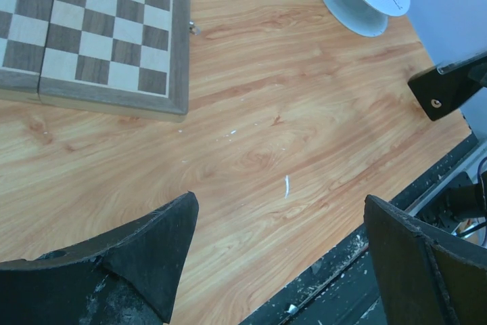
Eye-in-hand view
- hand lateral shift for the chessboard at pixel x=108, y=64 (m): 0.191 to the left
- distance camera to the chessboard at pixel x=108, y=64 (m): 0.320
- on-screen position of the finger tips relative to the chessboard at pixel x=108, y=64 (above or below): below
